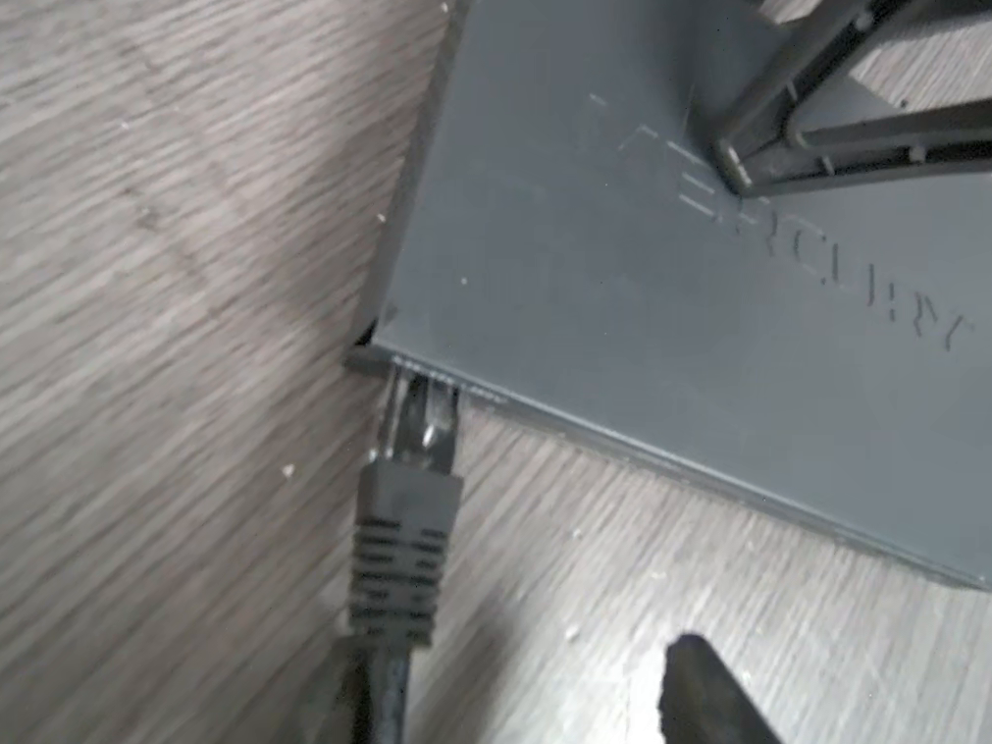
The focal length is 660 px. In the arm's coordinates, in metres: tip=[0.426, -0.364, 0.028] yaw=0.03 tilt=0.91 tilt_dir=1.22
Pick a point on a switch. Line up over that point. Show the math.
Switch: at (720, 372)
Where the gripper would land: (465, 668)
Offset right in the image ≈ 0.038 m
Offset up in the image ≈ 0.045 m
Image right, in the arm's axes = (cos(yaw), sin(yaw)) = (cos(0.03), sin(0.03)) = (1.000, 0.030)
Image up, in the arm's axes = (-sin(yaw), cos(yaw)) = (-0.030, 1.000)
Move = offset right × image right + offset up × image up = 0.038 × (1.000, 0.030) + 0.045 × (-0.030, 1.000) = (0.037, 0.046) m
New position = tip + move = (0.426, -0.364) + (0.037, 0.046) = (0.463, -0.318) m
Length of the move = √(0.037² + 0.046²) = 0.059 m
Lined up to begin with (within 0.02 m)? 0.059 ≥ 0.02, so no
